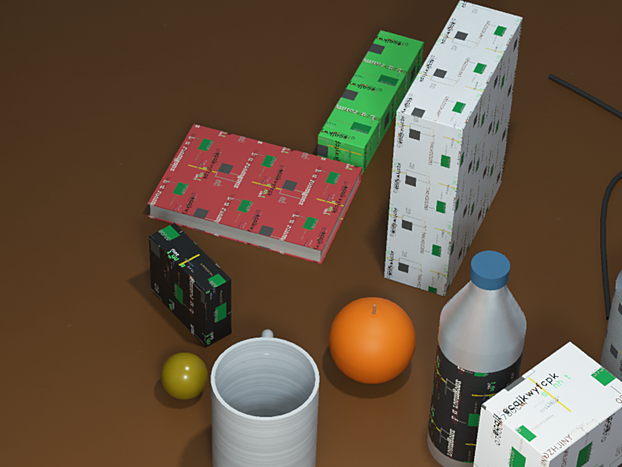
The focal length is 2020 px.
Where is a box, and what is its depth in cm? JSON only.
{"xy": [190, 285], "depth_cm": 174.0}
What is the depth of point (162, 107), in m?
1.992
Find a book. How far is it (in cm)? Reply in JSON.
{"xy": [256, 193], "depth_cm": 188.5}
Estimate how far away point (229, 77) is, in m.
2.026
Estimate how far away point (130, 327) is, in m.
1.788
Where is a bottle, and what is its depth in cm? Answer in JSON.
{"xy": [473, 358], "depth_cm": 158.0}
